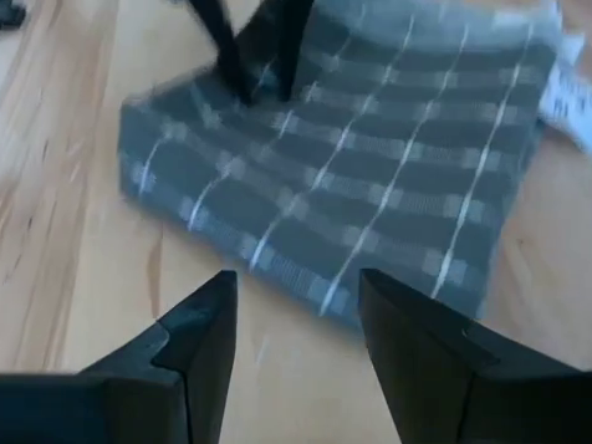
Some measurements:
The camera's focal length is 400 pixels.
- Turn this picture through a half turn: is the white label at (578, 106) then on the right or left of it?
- Left.
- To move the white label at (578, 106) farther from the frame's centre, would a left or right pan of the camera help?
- Left.
